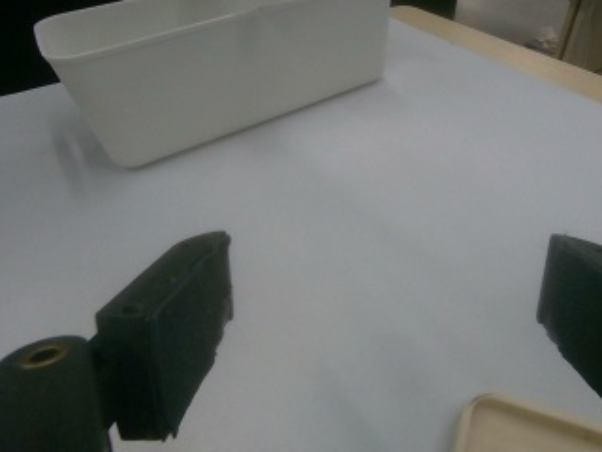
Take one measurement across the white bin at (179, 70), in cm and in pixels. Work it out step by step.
Real size ≈ 25.6 cm
Edge pixels: (71, 95), (386, 29)
Size in pixels = √((386 − 71)² + (95 − 29)²) = 322 px
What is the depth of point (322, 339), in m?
0.213
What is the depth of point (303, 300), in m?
0.231
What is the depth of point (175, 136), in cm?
31.9
